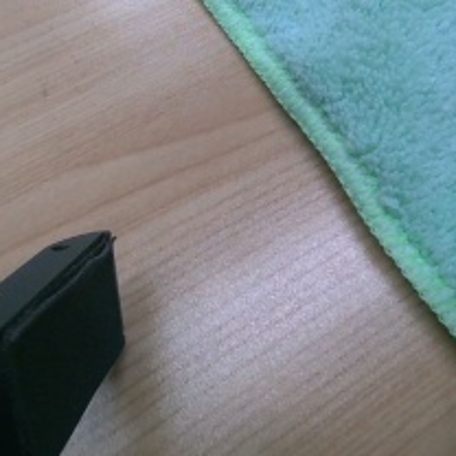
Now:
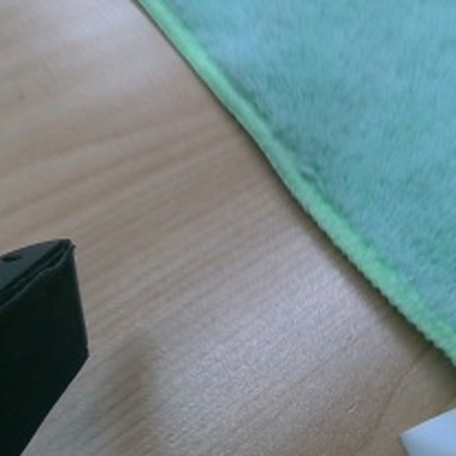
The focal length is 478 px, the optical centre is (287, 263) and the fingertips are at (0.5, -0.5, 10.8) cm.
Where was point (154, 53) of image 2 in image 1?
[200, 39]
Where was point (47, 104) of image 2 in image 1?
[75, 102]
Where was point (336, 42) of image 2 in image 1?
[426, 35]
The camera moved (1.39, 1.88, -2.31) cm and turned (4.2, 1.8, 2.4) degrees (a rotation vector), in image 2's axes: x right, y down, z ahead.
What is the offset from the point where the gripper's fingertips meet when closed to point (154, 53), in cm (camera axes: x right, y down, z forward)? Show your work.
In image 1: (200, 39)
Lens distortion: small
Corrected for the turn = (200, 39) rotated by (-4.2, -1.8, -2.4) degrees = (179, 83)
Shift in y = 83 - 53 = 30 px
Pixels from centre = 83 - 263 = -180 px
Depth = (focal length · move down - pixels from centre · move ahead) / shift = (478 · 1.88 - (-180) · (-2.31)) / 30 = (898.64 - 415.8) / 30 = 482.84 / 30 = 16.1 cm
Right of the camera = (x - centre x) · depth / focal length = (154 - 287) · 16.1 / 478 = -4.5 cm
Down from the camera = (y - centre y) · depth / focal length = (53 - 263) · 16.1 / 478 = -7.1 cm
Offset = (right, down, depth) - fingertips = (-4.5, -7.1, 16.1) - (0.5, -0.5, 10.8) = (-5.0, -6.6, 5.3) cm
Is that point where the fingertips would close? no
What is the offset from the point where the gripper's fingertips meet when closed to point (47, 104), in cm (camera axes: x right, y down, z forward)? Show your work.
In image 1: (75, 102)
Lens distortion: small
Corrected for the turn = (75, 102) rotated by (-4.2, -1.8, -2.4) degrees = (56, 147)
Shift in y = 147 - 104 = 43 px
Pixels from centre = 147 - 263 = -116 px
Depth = (focal length · move down - pixels from centre · move ahead) / shift = (478 · 1.88 - (-116) · (-2.31)) / 43 = (898.64 - 267.96) / 43 = 630.68 / 43 = 14.7 cm
Right of the camera ≈ -7.5 cm
Down from the camera ≈ -5.0 cm
Offset = (right, down, depth) - fingertips = (-7.5, -5.0, 14.7) - (0.5, -0.5, 10.8) = (-8.0, -4.5, 3.9) cm
Is that point where the fingertips would close? no
